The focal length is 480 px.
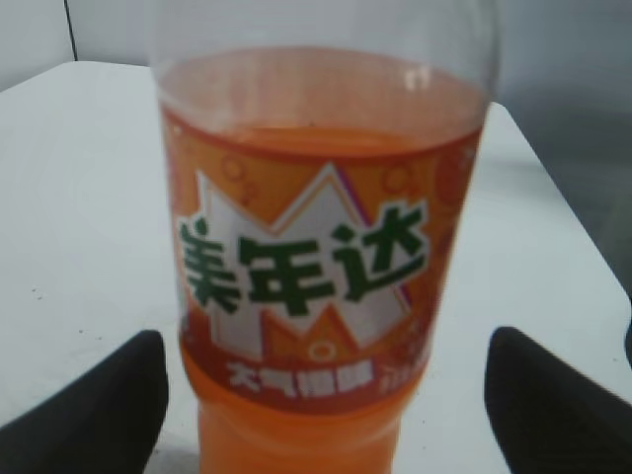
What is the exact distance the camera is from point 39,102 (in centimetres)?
50.5

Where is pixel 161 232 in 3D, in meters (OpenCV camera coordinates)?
(-0.101, 0.008, 0.318)

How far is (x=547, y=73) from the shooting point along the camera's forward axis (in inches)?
23.66

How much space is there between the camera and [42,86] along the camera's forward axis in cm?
54.7

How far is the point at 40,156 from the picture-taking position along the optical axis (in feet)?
1.312

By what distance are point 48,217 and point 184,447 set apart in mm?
202

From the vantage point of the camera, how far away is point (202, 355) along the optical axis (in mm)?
93

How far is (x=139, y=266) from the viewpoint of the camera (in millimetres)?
286

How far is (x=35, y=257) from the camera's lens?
0.936 ft

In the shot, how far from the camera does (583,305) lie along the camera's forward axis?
0.919 ft

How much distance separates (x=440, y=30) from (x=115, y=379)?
0.579m

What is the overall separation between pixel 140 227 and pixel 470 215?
0.766 feet

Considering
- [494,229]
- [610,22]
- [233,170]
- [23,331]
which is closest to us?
[233,170]

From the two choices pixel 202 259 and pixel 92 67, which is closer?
pixel 202 259

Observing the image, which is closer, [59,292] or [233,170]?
[233,170]

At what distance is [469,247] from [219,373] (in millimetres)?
264

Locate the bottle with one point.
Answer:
(316, 256)

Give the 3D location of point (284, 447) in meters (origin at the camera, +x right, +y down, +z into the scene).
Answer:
(-0.006, 0.045, 0.097)
